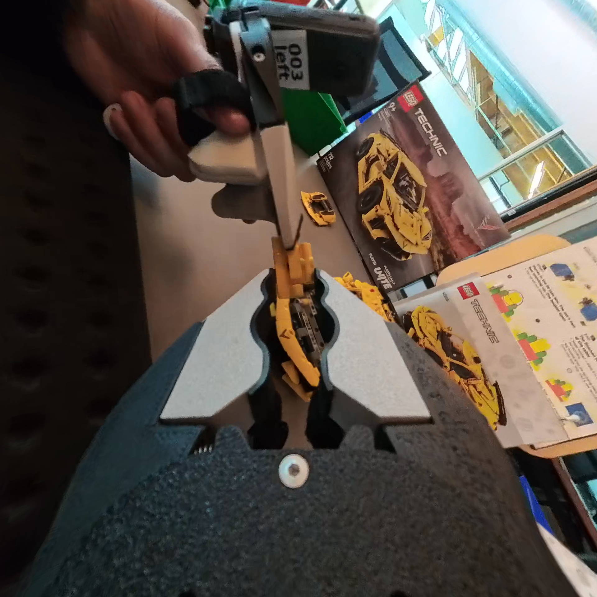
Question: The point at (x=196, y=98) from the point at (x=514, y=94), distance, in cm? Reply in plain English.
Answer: Measured point to point, the point at (x=196, y=98) and the point at (x=514, y=94) are 510.5 cm apart.

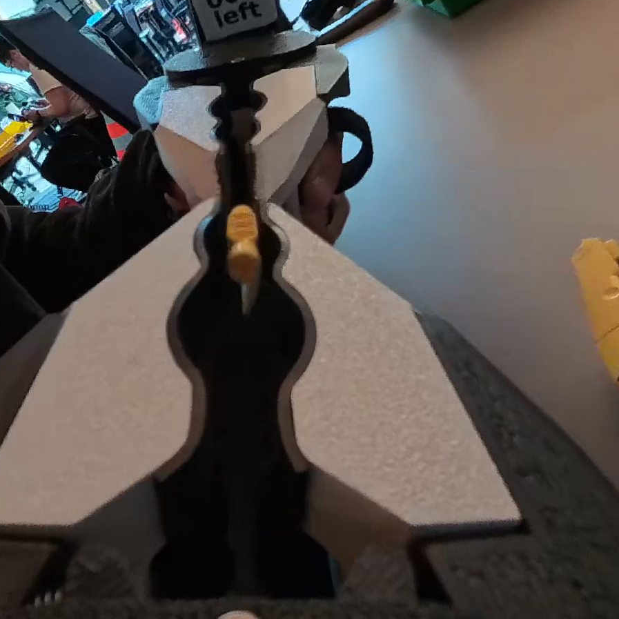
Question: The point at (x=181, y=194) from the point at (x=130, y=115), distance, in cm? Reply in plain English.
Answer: Measured point to point, the point at (x=181, y=194) and the point at (x=130, y=115) are 92.0 cm apart.

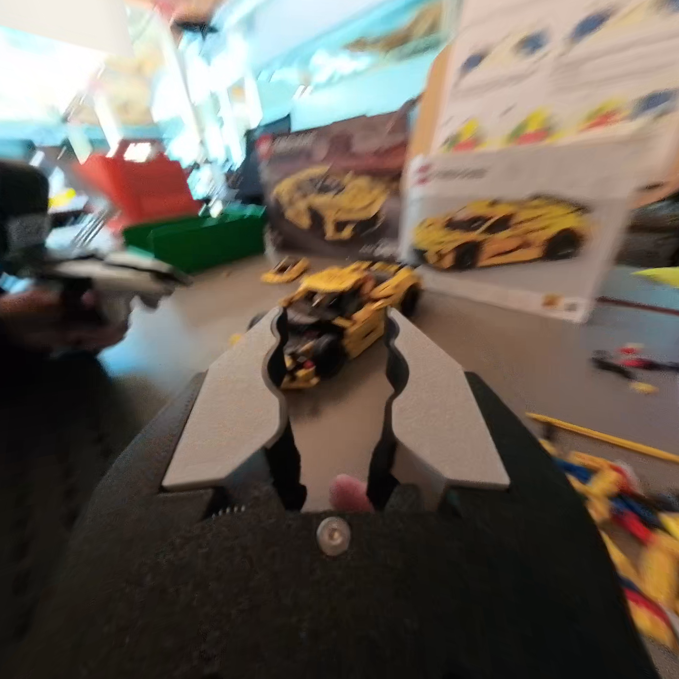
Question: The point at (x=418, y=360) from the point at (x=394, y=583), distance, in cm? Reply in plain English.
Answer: Measured point to point, the point at (x=418, y=360) and the point at (x=394, y=583) are 6.4 cm apart.

